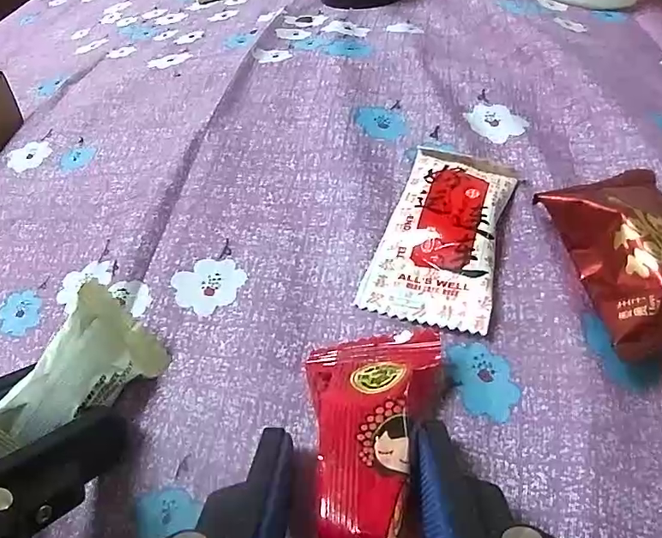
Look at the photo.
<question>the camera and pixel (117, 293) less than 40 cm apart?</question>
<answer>yes</answer>
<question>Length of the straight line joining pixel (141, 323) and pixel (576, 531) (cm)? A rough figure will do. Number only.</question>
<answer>13</answer>
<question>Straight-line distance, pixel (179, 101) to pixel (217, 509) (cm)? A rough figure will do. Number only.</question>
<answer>21</answer>
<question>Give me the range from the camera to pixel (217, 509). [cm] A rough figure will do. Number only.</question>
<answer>9</answer>
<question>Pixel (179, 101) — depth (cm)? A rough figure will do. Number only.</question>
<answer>24</answer>
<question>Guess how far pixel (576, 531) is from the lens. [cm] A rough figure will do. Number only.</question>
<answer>10</answer>
